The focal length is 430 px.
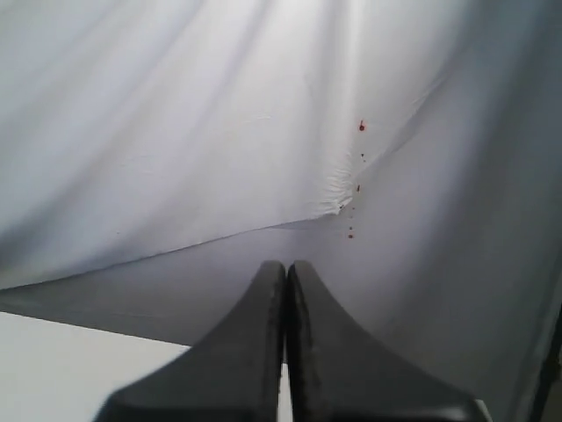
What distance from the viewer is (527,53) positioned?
0.824 meters

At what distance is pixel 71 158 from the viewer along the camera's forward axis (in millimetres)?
961

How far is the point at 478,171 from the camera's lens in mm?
914

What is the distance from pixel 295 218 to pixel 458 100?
41.6cm

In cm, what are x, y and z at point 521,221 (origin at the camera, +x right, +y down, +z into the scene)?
(51.5, 6.1, 93.4)

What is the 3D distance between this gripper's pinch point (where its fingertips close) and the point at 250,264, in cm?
90.9

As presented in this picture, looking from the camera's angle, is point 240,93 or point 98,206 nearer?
point 240,93

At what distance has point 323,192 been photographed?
0.940m

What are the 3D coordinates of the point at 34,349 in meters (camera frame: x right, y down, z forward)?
(-0.395, 0.250, 0.702)

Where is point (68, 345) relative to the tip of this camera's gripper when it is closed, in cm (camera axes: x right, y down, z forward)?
(-35.3, 21.6, 60.3)

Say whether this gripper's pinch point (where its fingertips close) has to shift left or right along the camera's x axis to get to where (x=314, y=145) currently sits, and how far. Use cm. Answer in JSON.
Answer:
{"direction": "right", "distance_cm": 7.1}

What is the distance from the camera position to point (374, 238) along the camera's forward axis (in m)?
0.978

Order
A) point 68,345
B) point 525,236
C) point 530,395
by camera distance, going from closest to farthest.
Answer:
1. point 68,345
2. point 525,236
3. point 530,395

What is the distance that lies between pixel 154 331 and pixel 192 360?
111.2 cm

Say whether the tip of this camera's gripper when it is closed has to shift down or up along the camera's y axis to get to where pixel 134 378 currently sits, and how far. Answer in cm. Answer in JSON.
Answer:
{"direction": "down", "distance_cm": 25.1}

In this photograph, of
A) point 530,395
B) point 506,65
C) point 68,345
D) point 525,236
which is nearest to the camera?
point 68,345

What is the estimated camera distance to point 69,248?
3.400 feet

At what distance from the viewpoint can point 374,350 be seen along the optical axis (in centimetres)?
7.3

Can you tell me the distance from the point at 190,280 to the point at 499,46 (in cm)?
82.5

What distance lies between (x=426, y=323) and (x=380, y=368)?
1.047 m

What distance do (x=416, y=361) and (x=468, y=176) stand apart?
1.529 ft

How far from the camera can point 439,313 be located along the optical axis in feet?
3.323

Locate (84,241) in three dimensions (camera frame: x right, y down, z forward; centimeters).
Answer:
(-46.1, 11.2, 102.8)

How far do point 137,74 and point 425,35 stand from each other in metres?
0.577

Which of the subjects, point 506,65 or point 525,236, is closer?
point 506,65

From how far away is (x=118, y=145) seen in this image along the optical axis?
954 mm

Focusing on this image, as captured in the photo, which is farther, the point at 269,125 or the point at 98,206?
the point at 98,206
